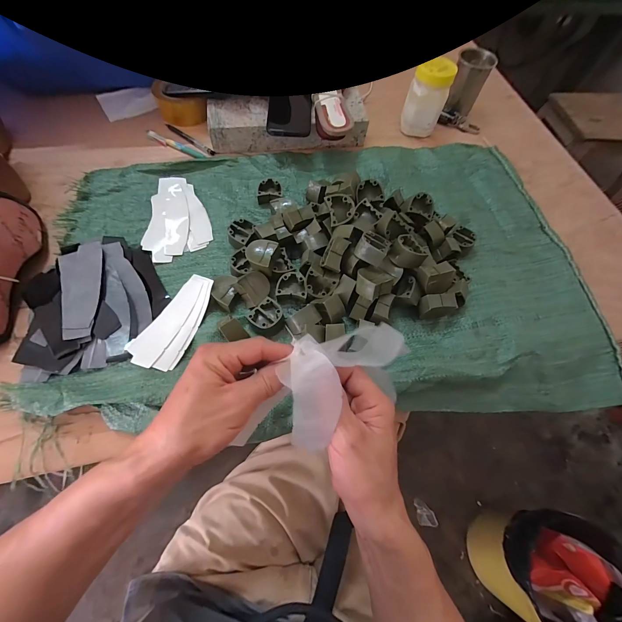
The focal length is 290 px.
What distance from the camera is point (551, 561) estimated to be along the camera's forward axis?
2.536 ft

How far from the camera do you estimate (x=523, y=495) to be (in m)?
0.98

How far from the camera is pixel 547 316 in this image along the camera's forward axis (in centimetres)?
42.3

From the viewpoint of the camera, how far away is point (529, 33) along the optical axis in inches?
48.00

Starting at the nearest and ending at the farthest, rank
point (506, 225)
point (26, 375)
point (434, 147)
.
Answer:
1. point (26, 375)
2. point (506, 225)
3. point (434, 147)

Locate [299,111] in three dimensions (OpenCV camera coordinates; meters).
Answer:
(-0.023, -0.404, 0.588)

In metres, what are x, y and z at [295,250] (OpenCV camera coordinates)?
(-0.025, -0.097, 0.464)

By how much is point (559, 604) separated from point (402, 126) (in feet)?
3.66

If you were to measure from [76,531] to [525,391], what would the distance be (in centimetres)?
51.6

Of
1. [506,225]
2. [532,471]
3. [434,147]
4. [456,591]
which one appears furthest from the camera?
[532,471]

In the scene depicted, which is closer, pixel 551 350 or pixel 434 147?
pixel 551 350

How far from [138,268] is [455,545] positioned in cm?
115.9

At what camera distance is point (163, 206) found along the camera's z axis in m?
0.48

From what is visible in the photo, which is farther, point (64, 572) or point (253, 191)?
point (253, 191)

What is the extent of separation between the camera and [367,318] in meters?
0.40

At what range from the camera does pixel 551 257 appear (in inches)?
18.89

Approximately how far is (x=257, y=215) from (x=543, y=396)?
1.703 feet

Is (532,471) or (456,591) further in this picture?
(532,471)

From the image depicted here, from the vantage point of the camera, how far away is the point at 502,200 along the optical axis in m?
0.54

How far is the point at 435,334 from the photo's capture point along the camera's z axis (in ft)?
1.37

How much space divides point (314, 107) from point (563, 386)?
23.84 inches

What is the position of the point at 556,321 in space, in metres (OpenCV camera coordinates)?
(0.357, 0.015, 0.421)

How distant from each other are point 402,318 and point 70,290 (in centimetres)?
45.3
